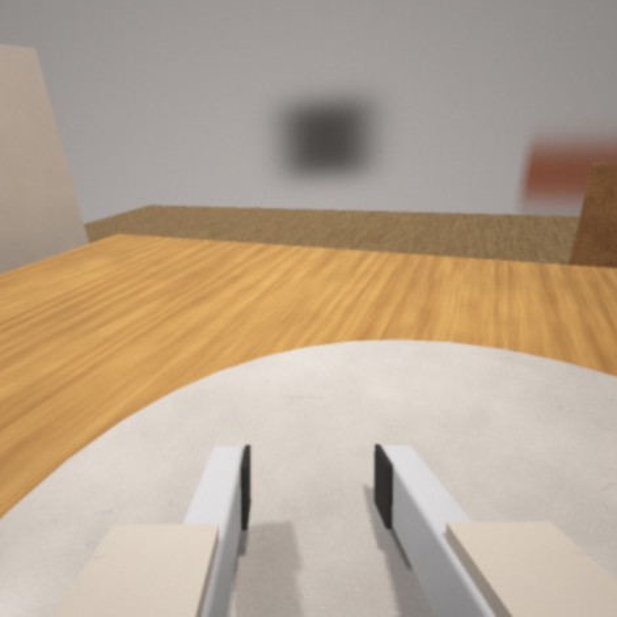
Is the spot at [372, 337] right of the gripper or left of it?
Right
how much further forward from the gripper tips to the spot at [372, 337]
[m]
0.113 meters
how far should the hand go to the side and up or down to be in front of the spot at [113, 494]
[m]
Left 0.064 meters, then down 0.011 meters
you need to point at the spot at [372, 337] - up or down in your camera picture?
Up
tcp to the spot at [113, 494] along the approach axis, how far
[m]
0.009 meters
